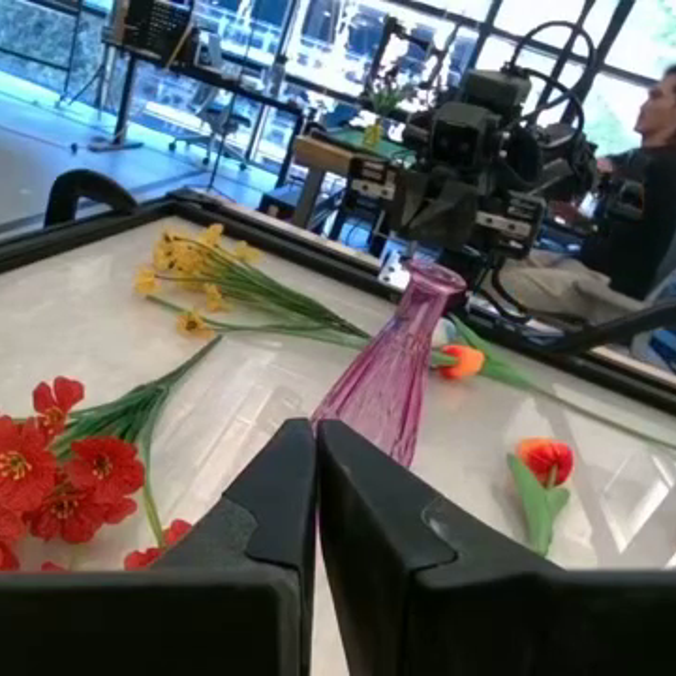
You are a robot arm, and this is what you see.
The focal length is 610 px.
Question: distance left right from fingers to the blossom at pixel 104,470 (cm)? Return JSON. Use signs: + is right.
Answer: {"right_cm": -8.2}

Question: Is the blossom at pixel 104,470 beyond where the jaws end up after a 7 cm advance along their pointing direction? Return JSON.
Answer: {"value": true}

